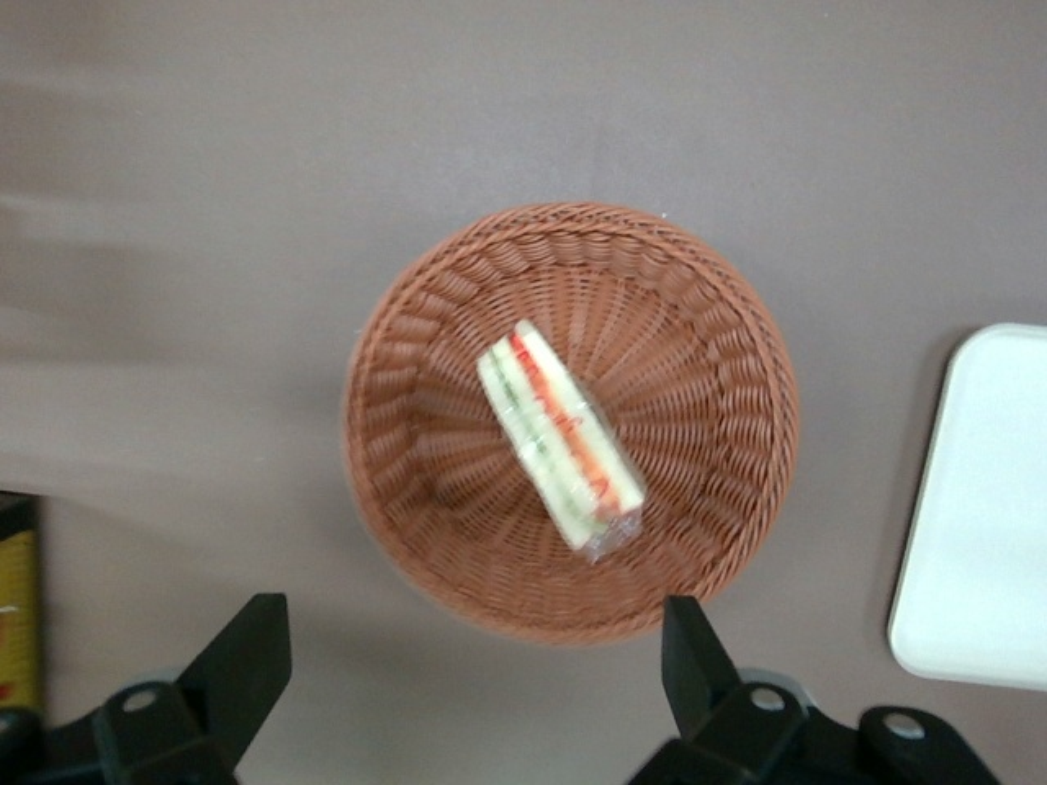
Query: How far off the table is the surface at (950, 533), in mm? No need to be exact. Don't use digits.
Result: zero millimetres
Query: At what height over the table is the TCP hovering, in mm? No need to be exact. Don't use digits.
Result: three hundred one millimetres
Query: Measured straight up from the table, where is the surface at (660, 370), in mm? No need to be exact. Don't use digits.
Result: seventeen millimetres
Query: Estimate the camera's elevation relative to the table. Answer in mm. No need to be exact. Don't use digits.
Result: four hundred fifty-one millimetres
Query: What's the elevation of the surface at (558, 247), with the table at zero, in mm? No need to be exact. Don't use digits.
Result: thirty-five millimetres
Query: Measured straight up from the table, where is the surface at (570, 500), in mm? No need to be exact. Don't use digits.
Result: one hundred eighteen millimetres
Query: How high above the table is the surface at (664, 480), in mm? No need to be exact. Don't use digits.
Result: sixteen millimetres
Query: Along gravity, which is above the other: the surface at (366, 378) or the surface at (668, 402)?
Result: the surface at (366, 378)
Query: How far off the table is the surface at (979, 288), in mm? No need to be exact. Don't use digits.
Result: zero millimetres
